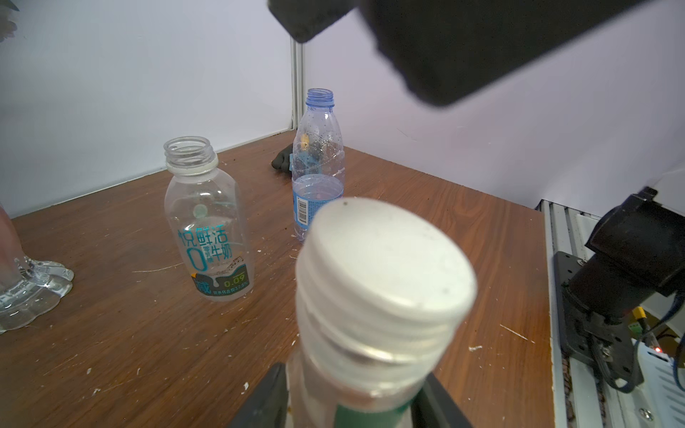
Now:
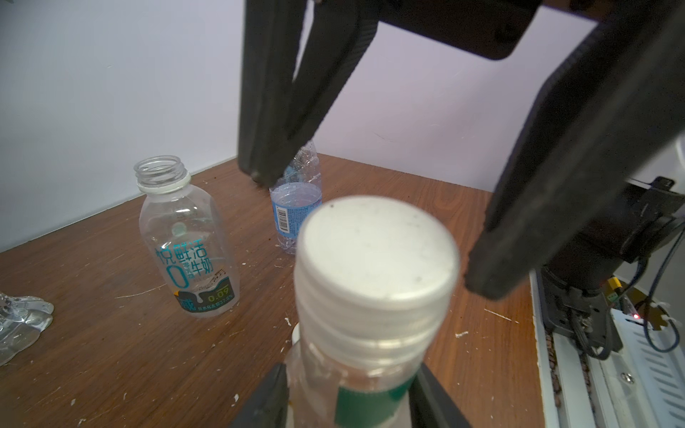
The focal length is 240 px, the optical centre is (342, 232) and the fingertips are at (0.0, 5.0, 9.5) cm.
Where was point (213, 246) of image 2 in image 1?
[234, 232]
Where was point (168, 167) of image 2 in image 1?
[197, 149]
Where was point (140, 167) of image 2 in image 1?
[169, 146]
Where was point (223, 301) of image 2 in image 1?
[238, 287]
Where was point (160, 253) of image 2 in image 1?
[182, 234]
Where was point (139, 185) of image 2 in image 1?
[167, 164]
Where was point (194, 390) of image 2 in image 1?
[205, 373]
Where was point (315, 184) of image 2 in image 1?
[338, 179]
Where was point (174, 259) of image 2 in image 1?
[195, 242]
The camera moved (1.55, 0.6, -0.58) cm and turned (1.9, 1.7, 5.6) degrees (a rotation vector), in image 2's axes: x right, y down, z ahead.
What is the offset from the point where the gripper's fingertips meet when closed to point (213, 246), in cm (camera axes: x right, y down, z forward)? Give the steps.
Match in image 1: (234, 232)
Lens distortion: small
Corrected for the turn = (234, 232) rotated by (-1.9, -1.7, -5.6) degrees = (226, 251)
Shift in x = 226 - 213 = 13 px
Pixels from centre = 226 - 342 = -116 px
Depth = (focal length * move right - pixels from centre * move ahead) / shift = (240 * 1.55 - (-116) * (-0.58)) / 13 = (372 - 67.28) / 13 = 304.72 / 13 = 23.4 cm
Right of the camera = (x - centre x) * depth / focal length = (213 - 342) * 23.4 / 240 = -12.6 cm
Down from the camera = (y - centre y) * depth / focal length = (246 - 232) * 23.4 / 240 = 1.4 cm
Offset = (right, down, depth) - fingertips = (-12.6, 1.4, 23.4) - (0.0, 5.0, 9.5) = (-12.6, -3.6, 13.9) cm
Between the fingers? no
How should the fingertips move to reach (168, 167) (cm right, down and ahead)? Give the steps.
Match in image 1: (197, 149)
Lens distortion: small
Corrected for the turn = (197, 149) rotated by (-1.9, -1.7, -5.6) degrees = (181, 171)
Shift in x = 181 - 168 = 13 px
Pixels from centre = 181 - 342 = -161 px
Depth = (focal length * move right - pixels from centre * move ahead) / shift = (240 * 1.55 - (-161) * (-0.58)) / 13 = (372 - 93.38) / 13 = 278.62 / 13 = 21.4 cm
Right of the camera: about -15.5 cm
Down from the camera: about -5.5 cm
Offset = (right, down, depth) - fingertips = (-15.5, -5.5, 21.4) - (0.0, 5.0, 9.5) = (-15.5, -10.5, 11.9) cm
Between the fingers? no
